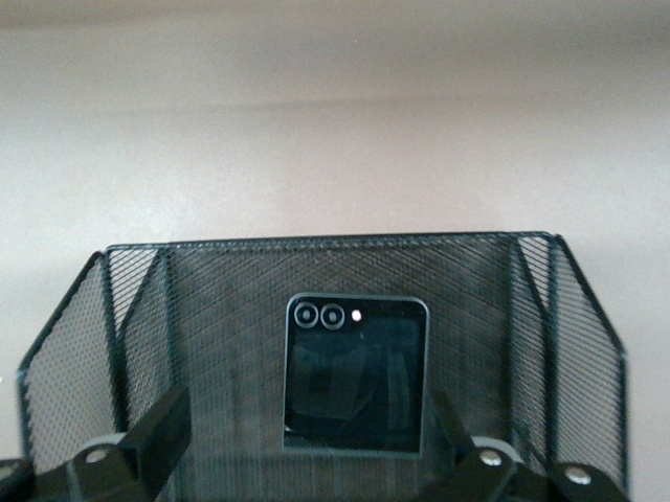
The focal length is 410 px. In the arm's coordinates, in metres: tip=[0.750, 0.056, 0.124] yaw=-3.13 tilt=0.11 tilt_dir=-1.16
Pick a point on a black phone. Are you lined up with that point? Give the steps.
Black phone: pixel (354, 375)
Where the gripper would land: (319, 369)
Gap right in the picture ~ 0.018 m
Gap up in the picture ~ -0.003 m
Picture right, in the arm's axes = (cos(yaw), sin(yaw)) = (cos(-3.13), sin(-3.13)) = (-1.000, -0.012)
Picture up, in the arm's axes = (-sin(yaw), cos(yaw)) = (0.012, -1.000)
Move = gap right * picture right + gap up * picture up = 0.018 * (-1.000, -0.012) + (-0.003) * (0.012, -1.000) = (-0.018, 0.003) m
Goal = tip + move = (0.750, 0.056) + (-0.018, 0.003) = (0.732, 0.059) m
Distance to move = sqrt((-0.018)**2 + 0.003**2) = 0.018 m
Lined up (within 0.02 m)? 0.018 < 0.02, so yes
